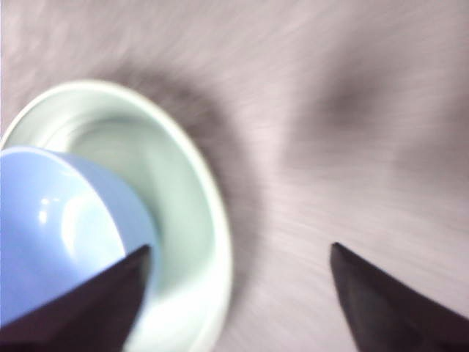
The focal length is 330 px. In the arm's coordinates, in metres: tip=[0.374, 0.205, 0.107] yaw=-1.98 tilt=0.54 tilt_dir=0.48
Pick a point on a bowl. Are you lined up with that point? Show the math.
Bowl: pixel (44, 227)
Where the gripper would land: (297, 221)
Error right in the picture ≈ -0.175 m
Error up in the picture ≈ -0.015 m
Picture right, in the arm's axes = (cos(yaw), sin(yaw)) = (cos(-1.98), sin(-1.98)) = (-0.398, -0.917)
Picture up, in the arm's axes = (-sin(yaw), cos(yaw)) = (0.917, -0.398)
Move = error right × picture right + error up × picture up = -0.175 × (-0.398, -0.917) + (-0.015) × (0.917, -0.398) = (0.056, 0.166) m
New position = tip + move = (0.374, 0.205) + (0.056, 0.166) = (0.430, 0.371) m
Distance to move = √(0.056² + 0.166²) = 0.175 m
Lined up (within 0.02 m)? 0.175 ≥ 0.02, so no
